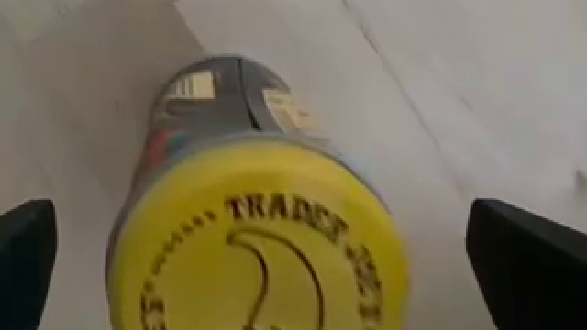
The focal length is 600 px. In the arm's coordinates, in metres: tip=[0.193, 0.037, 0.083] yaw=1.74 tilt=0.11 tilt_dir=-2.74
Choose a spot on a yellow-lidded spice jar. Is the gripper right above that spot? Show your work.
Yellow-lidded spice jar: pixel (259, 290)
Spot straight below the gripper: (267, 228)
Offset right in the picture ≈ -0.002 m
Offset up in the picture ≈ -0.002 m
Picture right, in the arm's axes = (cos(yaw), sin(yaw)) = (cos(1.74), sin(1.74)) = (-0.168, 0.986)
Picture up, in the arm's axes = (-sin(yaw), cos(yaw)) = (-0.986, -0.168)
Move = offset right × picture right + offset up × picture up = -0.002 × (-0.168, 0.986) + (-0.002) × (-0.986, -0.168) = (0.002, -0.002) m
Goal = tip + move = (0.193, 0.037) + (0.002, -0.002) = (0.195, 0.035) m
Distance to move = √(0.002² + (-0.002)²) = 0.003 m
Lined up (within 0.02 m)? 0.003 < 0.02, so yes
